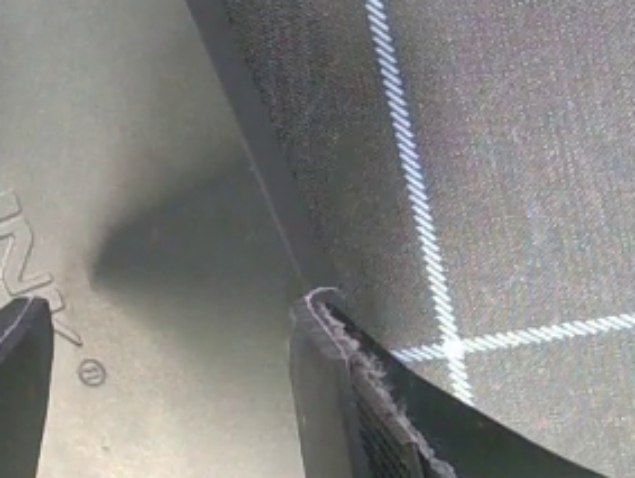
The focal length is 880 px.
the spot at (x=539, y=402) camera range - 18 centimeters
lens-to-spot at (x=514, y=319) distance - 18 centimeters
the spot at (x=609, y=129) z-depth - 16 centimeters
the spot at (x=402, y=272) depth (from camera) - 18 centimeters
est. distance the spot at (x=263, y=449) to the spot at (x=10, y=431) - 6 centimeters
